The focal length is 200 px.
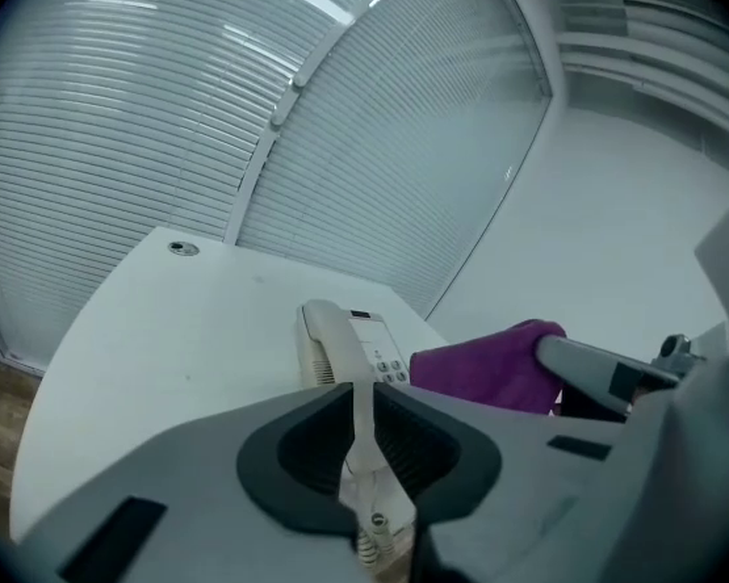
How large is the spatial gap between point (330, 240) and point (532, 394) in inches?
24.55

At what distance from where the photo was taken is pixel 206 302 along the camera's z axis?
274mm

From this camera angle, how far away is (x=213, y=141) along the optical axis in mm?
322

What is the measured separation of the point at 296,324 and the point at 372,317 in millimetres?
141

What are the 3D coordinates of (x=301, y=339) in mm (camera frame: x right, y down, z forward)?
(-85, 65, 258)

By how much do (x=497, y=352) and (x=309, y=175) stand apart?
1.863ft

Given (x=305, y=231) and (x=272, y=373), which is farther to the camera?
(x=305, y=231)

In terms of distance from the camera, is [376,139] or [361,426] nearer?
[361,426]

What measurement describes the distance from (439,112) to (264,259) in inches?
29.35

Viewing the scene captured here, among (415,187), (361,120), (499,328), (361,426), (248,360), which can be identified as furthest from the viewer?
(499,328)

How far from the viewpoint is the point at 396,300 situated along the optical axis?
0.79 m

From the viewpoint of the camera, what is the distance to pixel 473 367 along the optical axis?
0.15 metres

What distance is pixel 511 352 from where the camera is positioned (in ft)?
0.44

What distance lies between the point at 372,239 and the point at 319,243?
0.20 metres

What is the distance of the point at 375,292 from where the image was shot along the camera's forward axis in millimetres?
744

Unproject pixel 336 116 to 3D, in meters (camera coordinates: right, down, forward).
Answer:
(-0.077, -0.462, 0.417)

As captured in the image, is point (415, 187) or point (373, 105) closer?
point (373, 105)

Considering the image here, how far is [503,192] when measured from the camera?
881mm

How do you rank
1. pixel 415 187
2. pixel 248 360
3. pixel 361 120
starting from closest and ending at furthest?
pixel 248 360 < pixel 361 120 < pixel 415 187

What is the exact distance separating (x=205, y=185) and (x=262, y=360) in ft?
1.44

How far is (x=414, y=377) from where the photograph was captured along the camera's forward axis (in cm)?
18.3

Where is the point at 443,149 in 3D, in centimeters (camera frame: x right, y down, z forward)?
(28.6, -52.6, 60.0)

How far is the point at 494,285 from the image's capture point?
3.004ft
